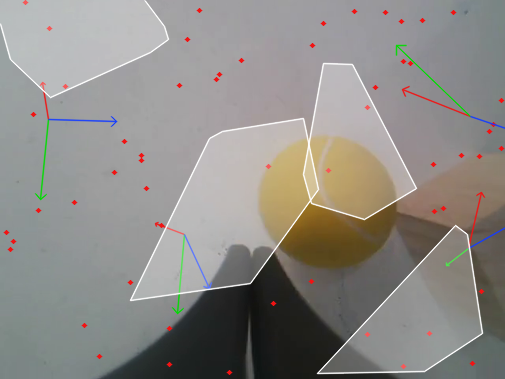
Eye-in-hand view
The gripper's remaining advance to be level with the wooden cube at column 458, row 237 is 3.0 cm.
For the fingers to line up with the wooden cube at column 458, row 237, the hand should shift 8.0 cm to the right.
